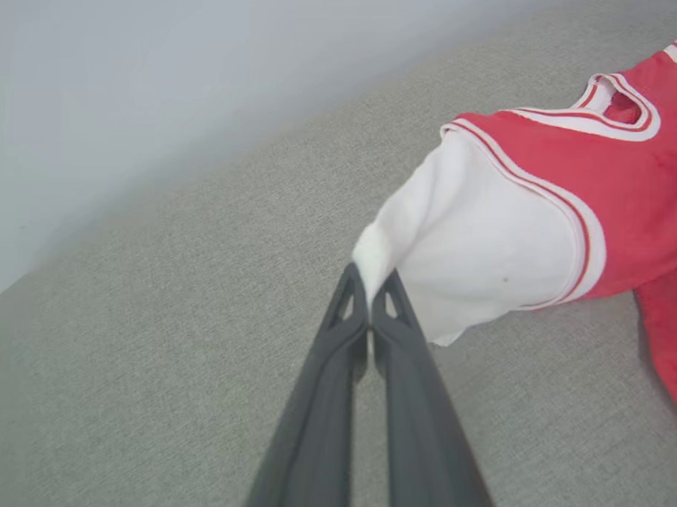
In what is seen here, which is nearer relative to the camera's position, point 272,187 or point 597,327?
point 597,327

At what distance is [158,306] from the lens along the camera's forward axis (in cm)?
30.2

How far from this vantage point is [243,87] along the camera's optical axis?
1.522 ft

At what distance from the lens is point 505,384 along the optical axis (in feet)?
0.682

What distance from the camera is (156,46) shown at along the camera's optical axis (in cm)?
39.2

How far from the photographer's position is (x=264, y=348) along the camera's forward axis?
25.9 cm

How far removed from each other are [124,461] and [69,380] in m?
0.085

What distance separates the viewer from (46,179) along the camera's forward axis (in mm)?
459

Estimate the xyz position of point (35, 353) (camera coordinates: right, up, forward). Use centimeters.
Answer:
(-24.8, -8.2, 32.1)

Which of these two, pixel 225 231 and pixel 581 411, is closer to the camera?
pixel 581 411

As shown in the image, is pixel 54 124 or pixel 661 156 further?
pixel 54 124

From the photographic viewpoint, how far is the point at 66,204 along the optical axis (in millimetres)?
496

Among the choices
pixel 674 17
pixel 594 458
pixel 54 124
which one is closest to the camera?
pixel 594 458

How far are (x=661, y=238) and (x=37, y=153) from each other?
58.6 cm

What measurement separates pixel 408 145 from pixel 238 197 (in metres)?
0.158

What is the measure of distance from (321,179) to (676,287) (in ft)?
0.879

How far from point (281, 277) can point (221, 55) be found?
0.300m

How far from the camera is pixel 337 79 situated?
506 millimetres

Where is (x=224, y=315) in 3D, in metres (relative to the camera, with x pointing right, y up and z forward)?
(-0.083, -0.046, 0.280)

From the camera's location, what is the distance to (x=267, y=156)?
0.360 meters

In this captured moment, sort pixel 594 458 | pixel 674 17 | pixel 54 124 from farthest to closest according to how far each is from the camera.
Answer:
1. pixel 54 124
2. pixel 674 17
3. pixel 594 458

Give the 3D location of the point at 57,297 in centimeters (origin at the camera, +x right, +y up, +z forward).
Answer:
(-24.7, -3.9, 34.5)

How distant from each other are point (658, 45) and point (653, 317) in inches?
11.17
